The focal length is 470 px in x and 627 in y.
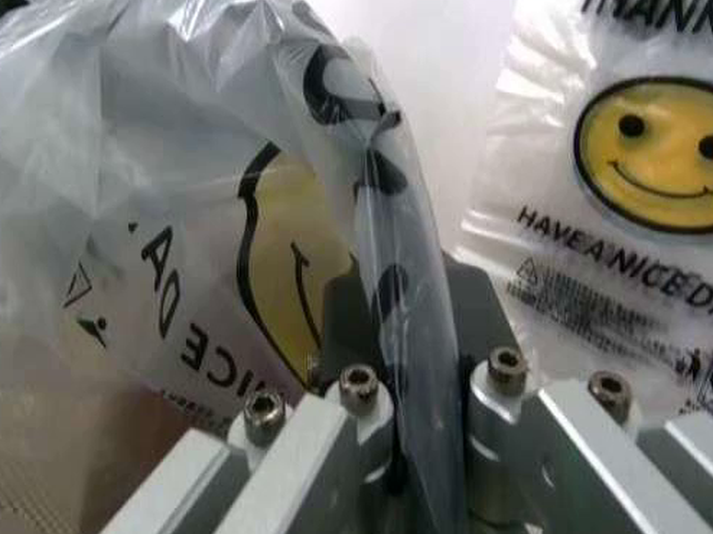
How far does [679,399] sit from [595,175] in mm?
142

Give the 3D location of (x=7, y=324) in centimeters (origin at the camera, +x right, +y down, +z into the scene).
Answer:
(-11.2, 1.4, 14.6)

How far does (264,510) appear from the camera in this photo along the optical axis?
2.49 inches

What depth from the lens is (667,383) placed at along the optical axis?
360 millimetres

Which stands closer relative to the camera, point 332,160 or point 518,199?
point 332,160

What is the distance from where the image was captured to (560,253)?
411 millimetres

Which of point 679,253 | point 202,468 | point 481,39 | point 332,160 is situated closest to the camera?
point 202,468

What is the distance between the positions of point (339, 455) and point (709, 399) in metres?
0.370

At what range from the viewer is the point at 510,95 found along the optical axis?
0.438 metres

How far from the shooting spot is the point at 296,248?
13.9 centimetres

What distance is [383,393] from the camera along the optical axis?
90 millimetres

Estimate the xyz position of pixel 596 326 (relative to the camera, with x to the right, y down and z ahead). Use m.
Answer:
(0.201, 0.037, 0.396)

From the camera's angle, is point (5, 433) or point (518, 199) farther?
point (518, 199)

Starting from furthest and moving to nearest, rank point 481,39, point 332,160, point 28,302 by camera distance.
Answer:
point 481,39, point 28,302, point 332,160

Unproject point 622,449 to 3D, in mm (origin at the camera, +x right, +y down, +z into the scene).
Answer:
(39, 20, 68)

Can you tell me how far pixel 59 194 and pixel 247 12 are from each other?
0.239 ft

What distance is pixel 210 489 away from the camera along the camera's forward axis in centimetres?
7.0

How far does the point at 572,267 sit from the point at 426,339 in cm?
35.6

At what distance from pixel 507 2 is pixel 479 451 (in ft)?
1.494

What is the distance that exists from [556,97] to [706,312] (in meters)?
0.169

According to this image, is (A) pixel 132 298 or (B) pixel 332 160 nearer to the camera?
(B) pixel 332 160

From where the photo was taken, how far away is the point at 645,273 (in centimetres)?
36.8

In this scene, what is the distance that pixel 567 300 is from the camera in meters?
0.411
